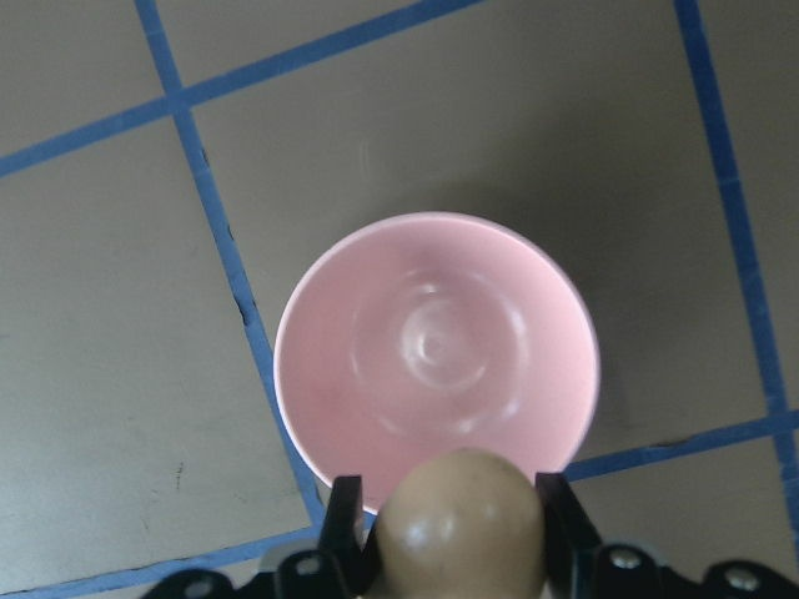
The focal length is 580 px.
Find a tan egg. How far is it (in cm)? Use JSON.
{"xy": [458, 530], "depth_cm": 13.4}
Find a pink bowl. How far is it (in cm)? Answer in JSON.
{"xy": [433, 336], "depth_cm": 28.2}
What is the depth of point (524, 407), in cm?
27.0
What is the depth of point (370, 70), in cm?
27.2
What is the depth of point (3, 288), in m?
0.310
